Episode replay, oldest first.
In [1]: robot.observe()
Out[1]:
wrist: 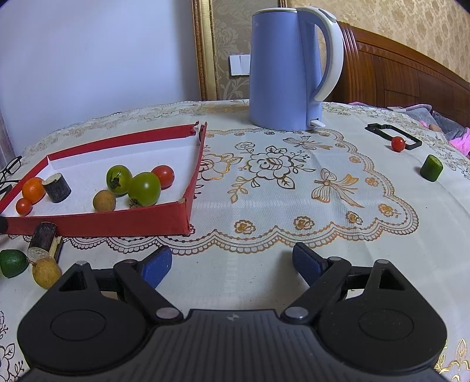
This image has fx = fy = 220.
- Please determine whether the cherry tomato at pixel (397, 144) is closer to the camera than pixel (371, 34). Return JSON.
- {"value": true}
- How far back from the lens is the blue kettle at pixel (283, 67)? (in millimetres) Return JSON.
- {"value_mm": 311}
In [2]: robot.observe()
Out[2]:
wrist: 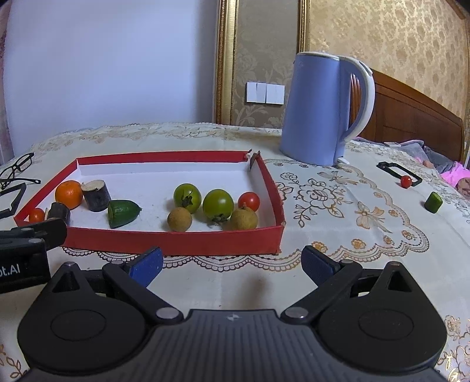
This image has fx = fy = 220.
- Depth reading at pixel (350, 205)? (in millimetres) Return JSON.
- {"value_mm": 288}
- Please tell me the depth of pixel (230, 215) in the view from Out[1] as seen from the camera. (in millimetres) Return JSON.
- {"value_mm": 200}
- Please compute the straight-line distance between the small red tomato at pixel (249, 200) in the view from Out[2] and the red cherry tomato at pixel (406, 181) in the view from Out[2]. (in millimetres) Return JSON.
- {"value_mm": 357}
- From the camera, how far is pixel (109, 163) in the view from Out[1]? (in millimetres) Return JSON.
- {"value_mm": 304}
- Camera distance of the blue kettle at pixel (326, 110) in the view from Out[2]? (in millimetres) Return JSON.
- {"value_mm": 368}
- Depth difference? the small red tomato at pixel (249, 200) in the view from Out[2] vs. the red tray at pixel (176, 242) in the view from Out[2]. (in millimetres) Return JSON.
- {"value_mm": 65}
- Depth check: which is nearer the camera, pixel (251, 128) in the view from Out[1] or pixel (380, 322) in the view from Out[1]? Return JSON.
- {"value": "pixel (380, 322) in the view from Out[1]"}
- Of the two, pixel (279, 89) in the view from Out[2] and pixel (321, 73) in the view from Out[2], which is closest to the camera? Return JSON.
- {"value": "pixel (321, 73) in the view from Out[2]"}
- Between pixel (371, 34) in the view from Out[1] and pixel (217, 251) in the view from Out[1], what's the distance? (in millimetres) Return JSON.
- {"value_mm": 1220}
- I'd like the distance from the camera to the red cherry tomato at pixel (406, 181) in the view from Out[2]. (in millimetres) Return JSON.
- {"value_mm": 350}
